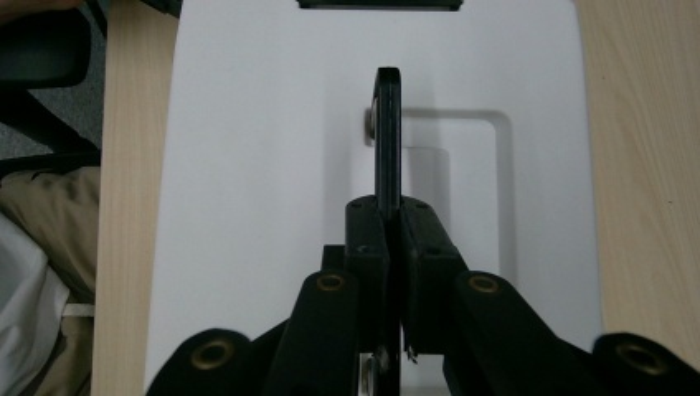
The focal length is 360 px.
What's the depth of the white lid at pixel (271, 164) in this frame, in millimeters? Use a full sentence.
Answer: The white lid at pixel (271, 164) has a depth from the camera of 137 mm.
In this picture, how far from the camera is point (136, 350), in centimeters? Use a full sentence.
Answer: In this image, the depth of point (136, 350) is roughly 30.4 cm.
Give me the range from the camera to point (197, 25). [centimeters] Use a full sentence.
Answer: The range from the camera to point (197, 25) is 14.4 cm.
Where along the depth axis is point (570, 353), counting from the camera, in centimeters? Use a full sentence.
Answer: From where the picture was taken, point (570, 353) is about 5.3 cm away.
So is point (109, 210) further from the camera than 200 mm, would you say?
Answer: yes
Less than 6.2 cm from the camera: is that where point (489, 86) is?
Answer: no
